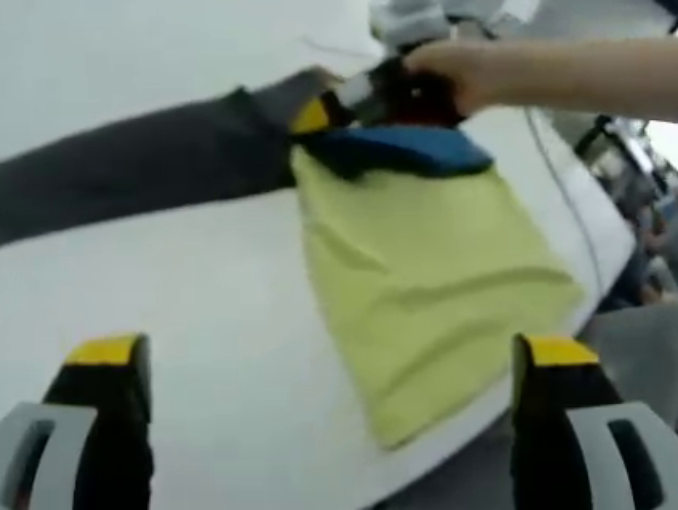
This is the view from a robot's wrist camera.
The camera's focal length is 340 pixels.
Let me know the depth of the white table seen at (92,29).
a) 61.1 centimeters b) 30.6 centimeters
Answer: b
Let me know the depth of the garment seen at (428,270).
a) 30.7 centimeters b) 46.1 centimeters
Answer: a
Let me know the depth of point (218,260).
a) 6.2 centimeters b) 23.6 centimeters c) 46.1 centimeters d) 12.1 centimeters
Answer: b
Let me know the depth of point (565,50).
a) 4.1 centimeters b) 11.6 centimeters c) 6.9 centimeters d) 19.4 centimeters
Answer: d
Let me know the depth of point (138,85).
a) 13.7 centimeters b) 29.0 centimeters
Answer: b
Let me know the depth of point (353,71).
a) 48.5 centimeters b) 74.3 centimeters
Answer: a
